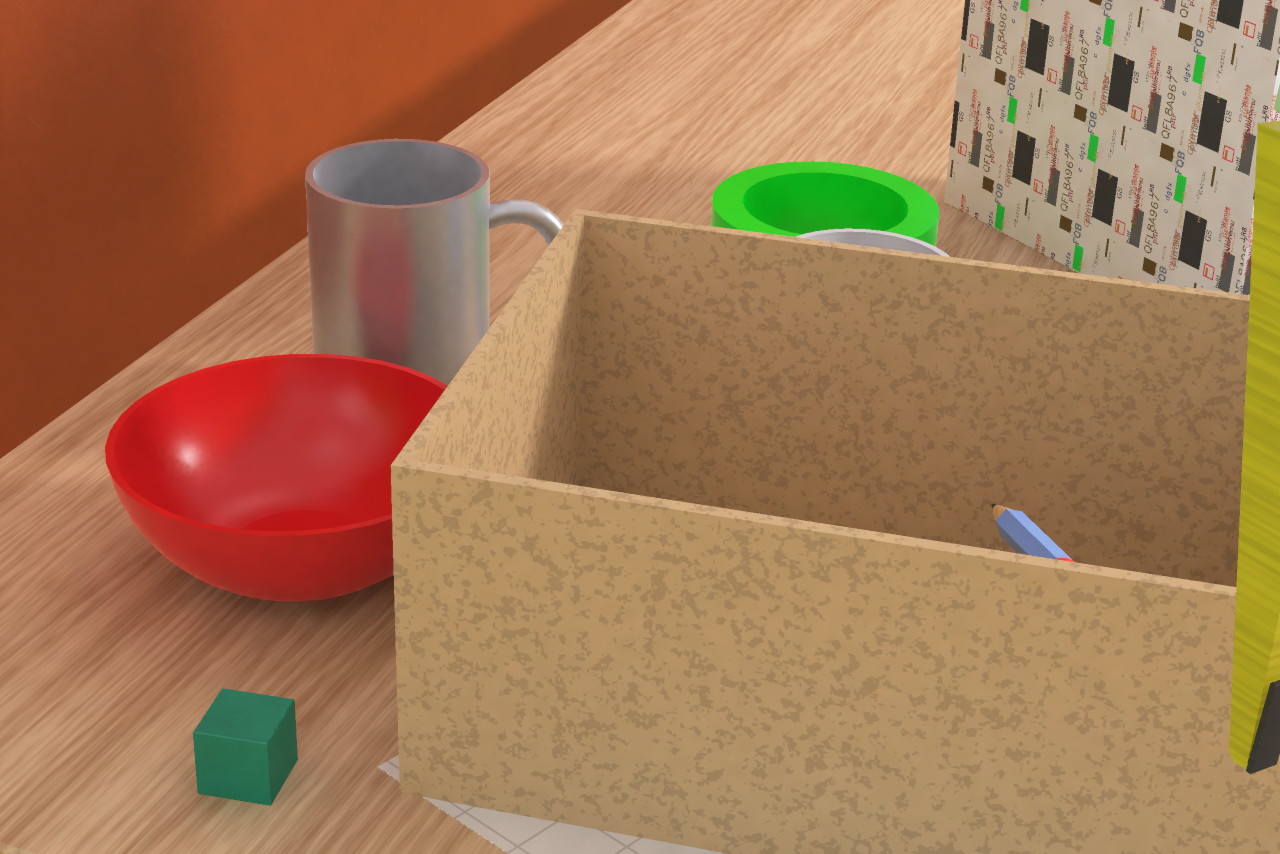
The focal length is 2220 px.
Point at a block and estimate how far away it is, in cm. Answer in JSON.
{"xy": [245, 746], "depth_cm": 68.9}
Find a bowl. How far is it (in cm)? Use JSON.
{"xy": [272, 471], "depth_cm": 85.9}
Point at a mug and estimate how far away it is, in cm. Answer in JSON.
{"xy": [405, 254], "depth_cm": 86.4}
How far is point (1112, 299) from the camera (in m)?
0.779
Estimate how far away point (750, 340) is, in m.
0.822
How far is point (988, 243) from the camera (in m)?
1.102
